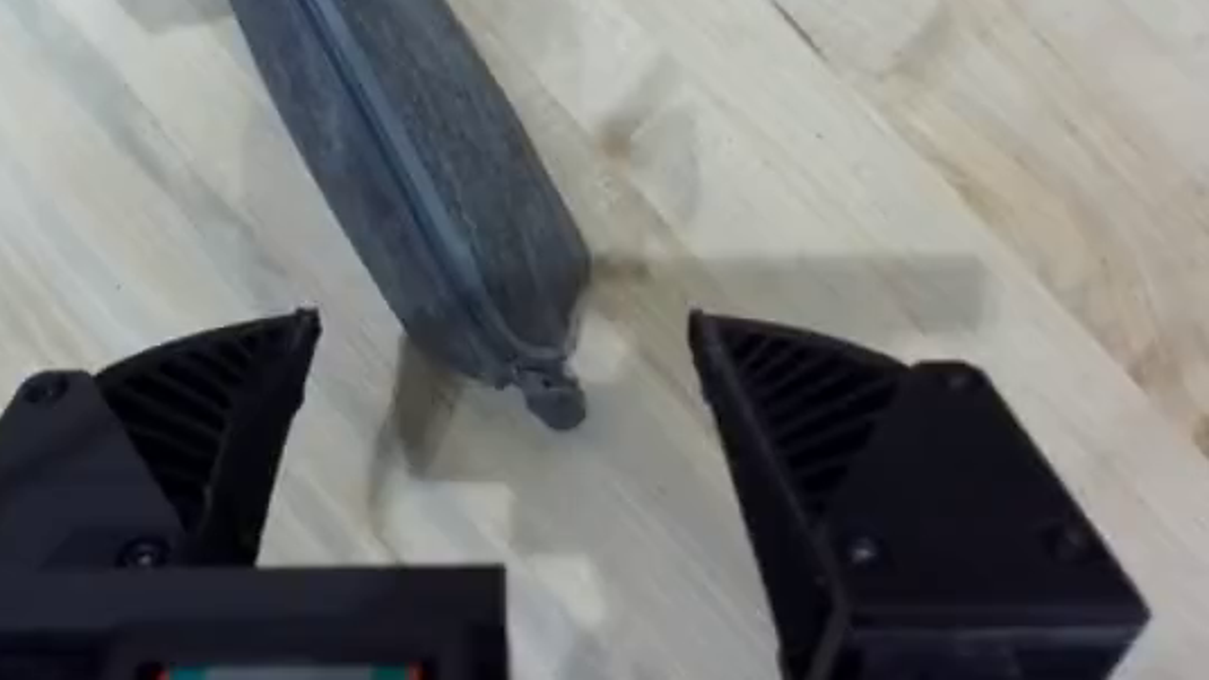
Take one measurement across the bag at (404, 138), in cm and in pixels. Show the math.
Actual span ≈ 7.2 cm
Opposite edges: (321, 185), (497, 86)
Span in pixels = √((497 − 321)² + (185 − 86)²) = 202 px
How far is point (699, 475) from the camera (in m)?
0.341
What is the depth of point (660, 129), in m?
0.341
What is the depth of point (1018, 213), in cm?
32.2
